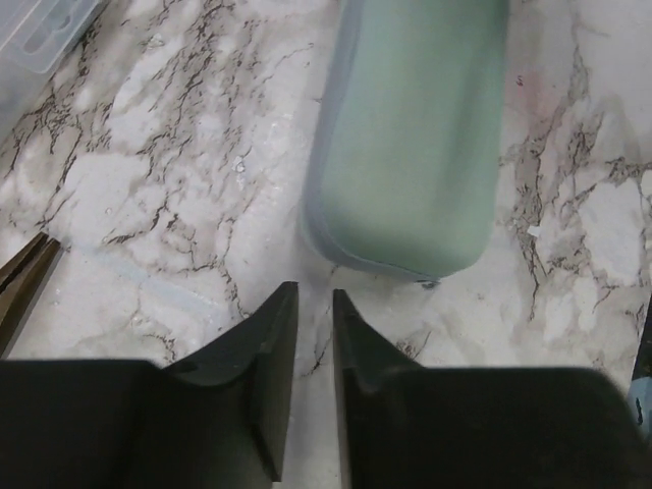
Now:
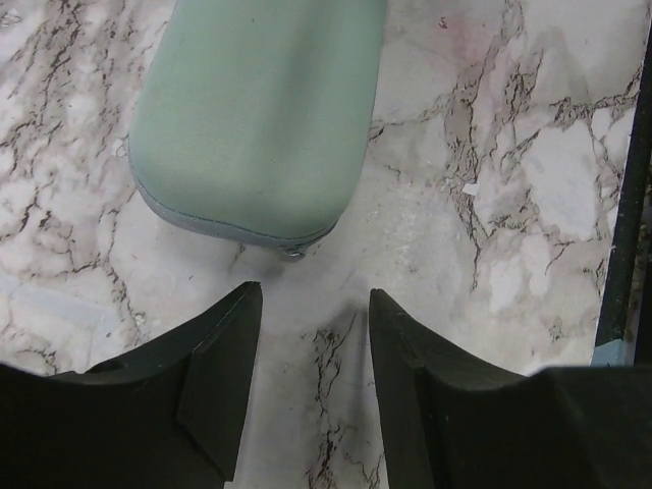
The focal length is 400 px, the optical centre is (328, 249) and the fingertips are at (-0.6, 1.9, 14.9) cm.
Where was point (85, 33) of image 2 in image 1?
[216, 60]
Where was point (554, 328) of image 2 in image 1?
[597, 361]
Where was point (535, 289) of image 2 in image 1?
[583, 325]
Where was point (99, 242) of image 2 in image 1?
[216, 246]
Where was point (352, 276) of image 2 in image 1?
[429, 298]
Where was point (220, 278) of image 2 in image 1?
[318, 289]
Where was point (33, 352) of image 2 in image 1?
[155, 338]
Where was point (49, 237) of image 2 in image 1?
[175, 237]
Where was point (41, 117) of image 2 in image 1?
[174, 131]
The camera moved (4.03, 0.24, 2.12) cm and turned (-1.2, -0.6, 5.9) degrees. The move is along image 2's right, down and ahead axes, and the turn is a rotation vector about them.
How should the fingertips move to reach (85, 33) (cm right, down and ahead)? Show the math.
Same point in image 1: (216, 60)
Lens distortion: small
With the camera's turn undone = (216, 60) rotated by (1.2, 0.6, -5.9) degrees = (200, 63)
Disparity in x = 200 - 85 = 115 px
Pixels from centre = 200 - 328 = -128 px
Depth = (focal length · move right - pixels from centre · move ahead) / disparity = (400 · 4.03 - (-128) · 2.12) / 115 = (1612 - (-271.36)) / 115 = 1883.36 / 115 = 16.4 cm
Right of the camera ≈ -10.2 cm
Down from the camera ≈ -9.0 cm
From the fingertips = (right, down, depth) - fingertips = (-10.2, -9.0, 16.4) - (-0.6, 1.9, 14.9) = (-9.6, -10.9, 1.5) cm
If I closed now, would that point be between the fingertips? no
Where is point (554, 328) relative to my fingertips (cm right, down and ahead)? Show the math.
Same point in image 1: (597, 361)
Lens distortion: small
With the camera's turn undone = (597, 361) rotated by (1.2, 0.6, -5.9) degrees = (611, 324)
Disparity in x = 611 - 554 = 57 px
Pixels from centre = 611 - 328 = 283 px
Depth = (focal length · move right - pixels from centre · move ahead) / disparity = (400 · 4.03 - 283 · 2.12) / 57 = (1612 - 599.96) / 57 = 1012.04 / 57 = 17.8 cm
Right of the camera = (x - centre x) · depth / focal length = (554 - 328) · 17.8 / 400 = 10.1 cm
Down from the camera = (y - centre y) · depth / focal length = (328 - 249) · 17.8 / 400 = 3.5 cm
From the fingertips = (right, down, depth) - fingertips = (10.1, 3.5, 17.8) - (-0.6, 1.9, 14.9) = (10.7, 1.6, 2.9) cm
If I closed now, would that point be between the fingertips? no
